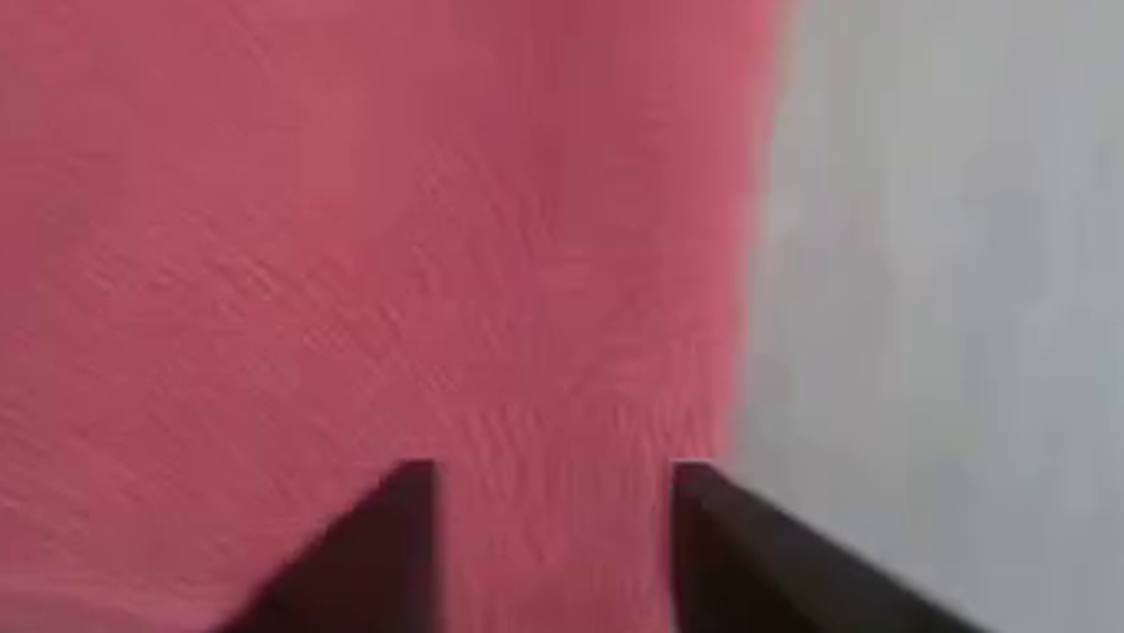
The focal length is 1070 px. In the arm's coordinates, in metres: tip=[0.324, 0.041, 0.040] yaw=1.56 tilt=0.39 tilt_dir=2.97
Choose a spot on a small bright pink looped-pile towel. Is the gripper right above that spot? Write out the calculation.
Small bright pink looped-pile towel: at (163, 130)
Going straight down, the gripper lands at: (520, 454)
Gap right in the image ≈ -0.050 m
Gap up in the image ≈ 0.045 m
Image right, in the arm's axes = (cos(yaw), sin(yaw)) = (cos(1.56), sin(1.56)) = (0.011, 1.000)
Image up, in the arm's axes = (-sin(yaw), cos(yaw)) = (-1.000, 0.011)
Move = gap right * image right + gap up * image up = -0.050 * (0.011, 1.000) + 0.045 * (-1.000, 0.011) = (-0.046, -0.050) m
Goal = tip + move = (0.324, 0.041) + (-0.046, -0.050) = (0.278, -0.009) m
Length of the move = sqrt((-0.046)^2 + (-0.050)^2) = 0.068 m
Lined up (within 0.02 m)? 0.068 >= 0.02, so no
